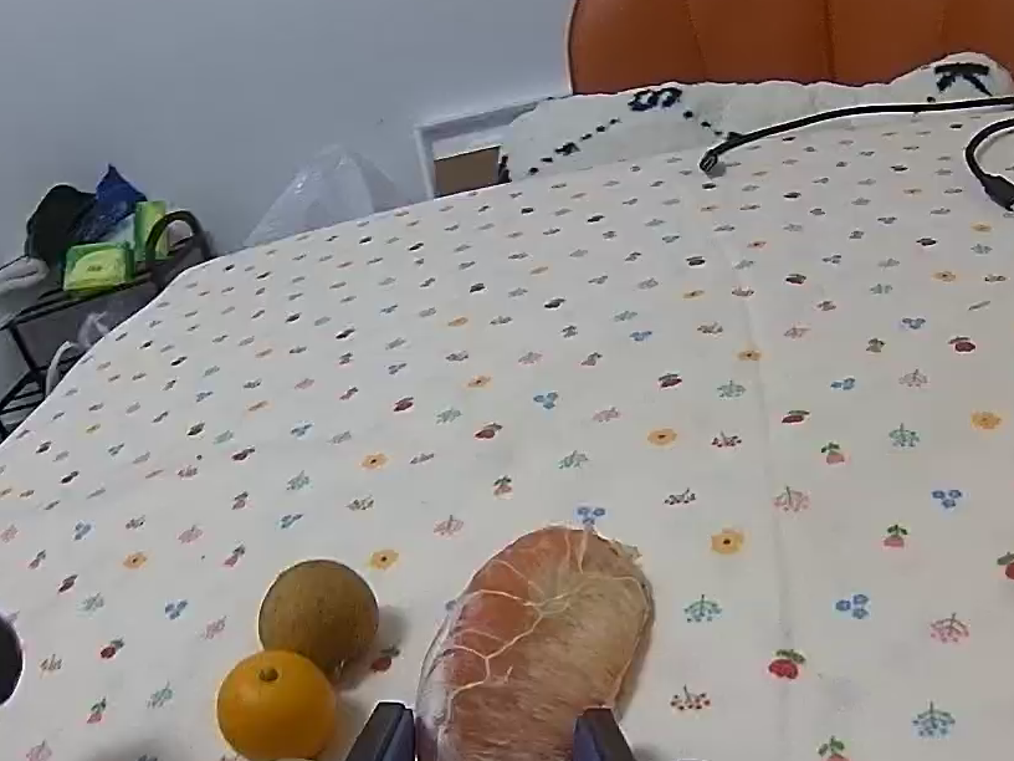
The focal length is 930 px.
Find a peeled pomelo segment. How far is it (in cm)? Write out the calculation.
Location: (546, 629)
Endpoints: (441, 626), (599, 705)
Apparent size = sqrt((599 - 441)^2 + (705 - 626)^2) = 177 px
True size ≈ 3.5 cm
Distance from the camera = focal length * true size / apparent size = 930 * 3.5 / 177 = 18.4 cm
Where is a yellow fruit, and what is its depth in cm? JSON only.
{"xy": [276, 703], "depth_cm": 18.1}
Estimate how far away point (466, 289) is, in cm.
37.3
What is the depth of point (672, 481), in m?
0.233
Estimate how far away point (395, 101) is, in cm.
161.9
